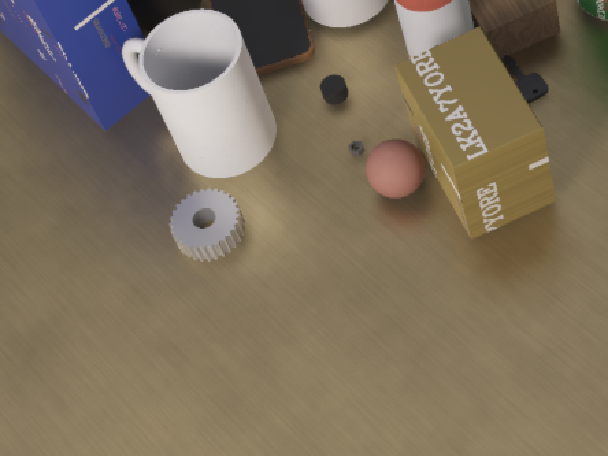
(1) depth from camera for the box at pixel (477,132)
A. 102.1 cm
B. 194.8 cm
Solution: A.
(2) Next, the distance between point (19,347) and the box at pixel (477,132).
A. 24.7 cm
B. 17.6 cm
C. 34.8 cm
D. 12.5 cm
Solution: C.
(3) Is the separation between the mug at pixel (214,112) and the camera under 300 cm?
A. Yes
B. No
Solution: A.
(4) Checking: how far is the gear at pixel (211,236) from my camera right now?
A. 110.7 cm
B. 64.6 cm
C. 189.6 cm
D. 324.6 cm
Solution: A.
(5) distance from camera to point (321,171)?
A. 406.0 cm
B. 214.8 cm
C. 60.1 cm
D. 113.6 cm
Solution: D.
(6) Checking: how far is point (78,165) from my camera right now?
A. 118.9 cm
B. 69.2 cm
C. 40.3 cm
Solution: A.
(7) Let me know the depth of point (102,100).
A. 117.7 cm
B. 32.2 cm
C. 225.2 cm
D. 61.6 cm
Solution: A.
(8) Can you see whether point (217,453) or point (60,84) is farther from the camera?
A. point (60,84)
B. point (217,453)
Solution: A.
